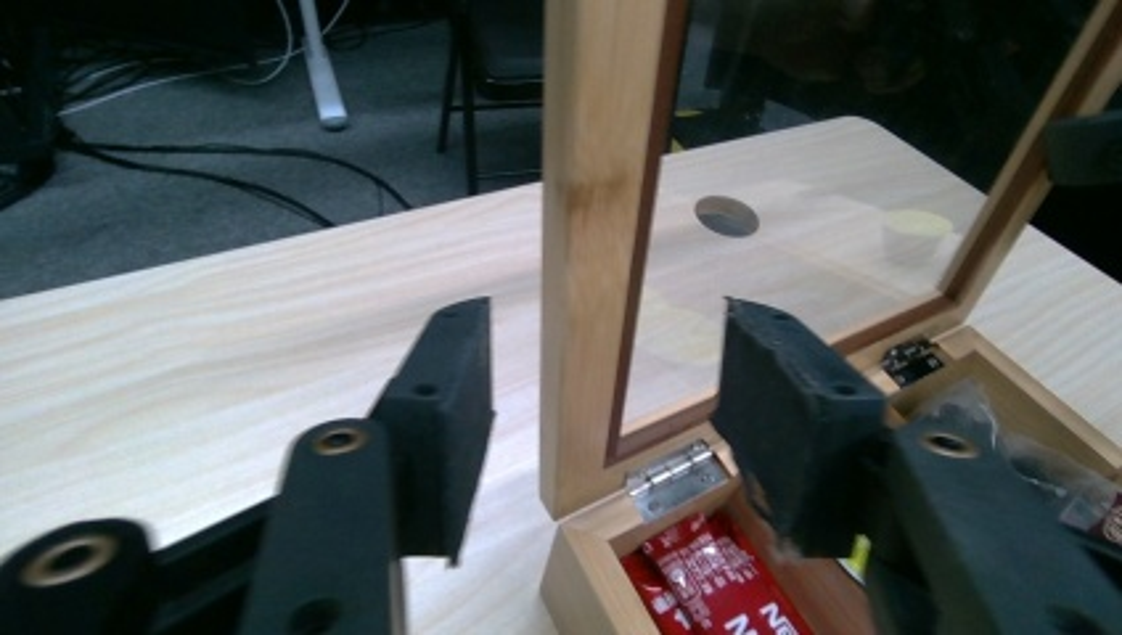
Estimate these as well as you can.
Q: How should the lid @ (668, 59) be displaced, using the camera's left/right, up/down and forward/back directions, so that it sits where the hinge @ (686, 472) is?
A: 2.4 centimeters right, 10.8 centimeters down, 9.3 centimeters forward
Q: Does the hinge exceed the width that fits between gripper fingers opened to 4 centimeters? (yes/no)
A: no
